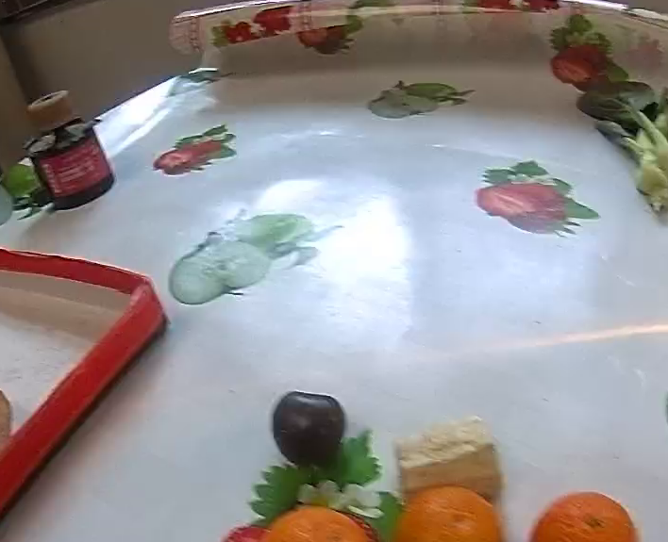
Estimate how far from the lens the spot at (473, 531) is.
about 15.3 cm
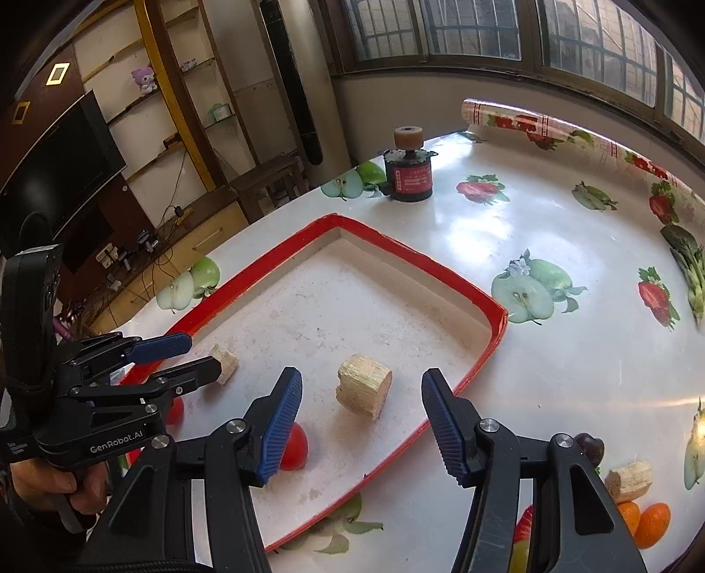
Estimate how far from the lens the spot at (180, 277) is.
about 28.0 cm
